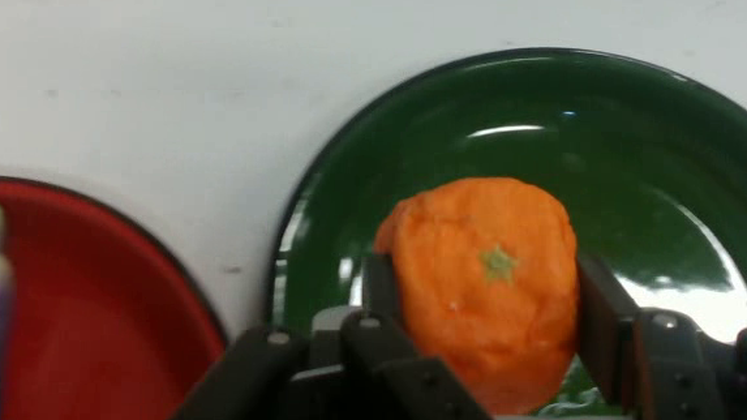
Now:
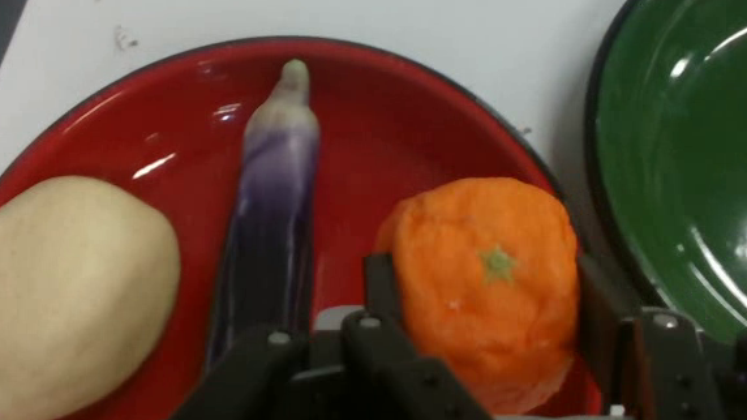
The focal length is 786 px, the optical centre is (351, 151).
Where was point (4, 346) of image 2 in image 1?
out of view
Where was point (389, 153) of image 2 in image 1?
[92, 294]
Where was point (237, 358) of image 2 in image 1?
on the gripper
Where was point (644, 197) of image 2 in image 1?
hidden
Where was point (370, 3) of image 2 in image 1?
[101, 128]
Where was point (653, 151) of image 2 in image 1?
[344, 292]
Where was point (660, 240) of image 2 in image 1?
hidden
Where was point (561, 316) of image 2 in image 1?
moved
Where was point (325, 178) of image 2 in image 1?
[26, 320]
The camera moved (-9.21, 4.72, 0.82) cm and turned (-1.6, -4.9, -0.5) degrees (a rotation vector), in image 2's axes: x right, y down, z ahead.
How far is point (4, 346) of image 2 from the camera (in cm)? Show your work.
In image 1: out of view, so can't triangulate
Estimated depth ~ 25.5 cm
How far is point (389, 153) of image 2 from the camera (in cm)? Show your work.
In image 1: (92, 294)
Lens distortion: small
Without the rotation = (92, 294) rotated by (1.6, 4.9, 0.5) degrees = (165, 266)
Parallax in x = 165 - 389 = -224 px
Pixels from centre = 165 - 351 = -186 px
Depth = (focal length * move right - pixels from centre * move ahead) / parallax = (786 * (-9.21) - (-186) * 0.82) / (-224) = (-7239.06 - (-152.52)) / (-224) = -7086.54 / (-224) = 31.6 cm
